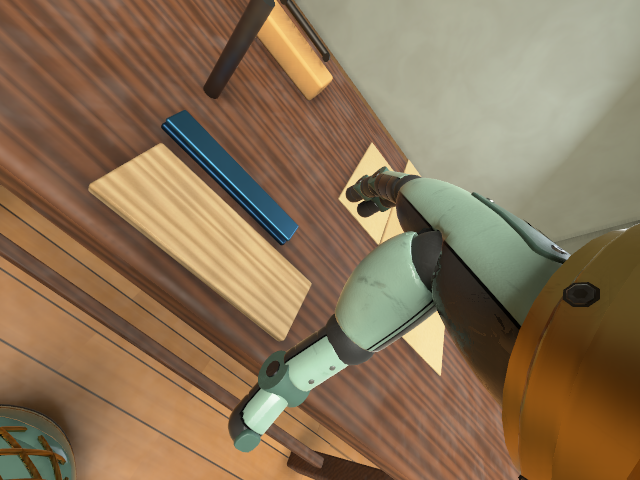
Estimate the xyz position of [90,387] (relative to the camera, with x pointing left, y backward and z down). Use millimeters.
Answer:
(630, -765, 405)

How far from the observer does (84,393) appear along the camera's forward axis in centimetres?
75.4

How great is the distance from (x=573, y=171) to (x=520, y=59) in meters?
1.07

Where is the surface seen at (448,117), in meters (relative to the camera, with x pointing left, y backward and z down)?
(-1.142, -2.479, -1.089)

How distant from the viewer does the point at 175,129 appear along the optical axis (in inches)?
11.20

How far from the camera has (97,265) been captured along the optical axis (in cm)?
86.4

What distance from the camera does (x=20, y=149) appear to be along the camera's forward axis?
20.8 cm

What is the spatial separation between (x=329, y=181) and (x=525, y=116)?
2.62 meters

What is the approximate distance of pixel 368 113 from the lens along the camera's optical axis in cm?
64.4

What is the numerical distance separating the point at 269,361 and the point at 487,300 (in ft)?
0.25

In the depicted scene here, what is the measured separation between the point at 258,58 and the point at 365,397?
514 mm

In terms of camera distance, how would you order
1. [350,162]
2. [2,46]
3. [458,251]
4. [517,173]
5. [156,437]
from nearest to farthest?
1. [458,251]
2. [2,46]
3. [350,162]
4. [156,437]
5. [517,173]

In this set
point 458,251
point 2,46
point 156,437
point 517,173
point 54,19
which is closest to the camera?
point 458,251

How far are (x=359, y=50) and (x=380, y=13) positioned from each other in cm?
29.1

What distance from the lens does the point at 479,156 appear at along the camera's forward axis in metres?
2.59

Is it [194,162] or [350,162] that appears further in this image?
[350,162]

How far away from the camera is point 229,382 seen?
1.01 meters

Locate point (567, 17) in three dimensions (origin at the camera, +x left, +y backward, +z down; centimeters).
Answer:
(-163.5, -184.2, -147.0)

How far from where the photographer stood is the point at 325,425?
336 mm

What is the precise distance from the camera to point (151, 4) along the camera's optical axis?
0.33m

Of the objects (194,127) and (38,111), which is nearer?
(38,111)

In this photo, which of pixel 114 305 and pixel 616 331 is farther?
pixel 114 305

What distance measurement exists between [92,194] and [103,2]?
0.22 meters
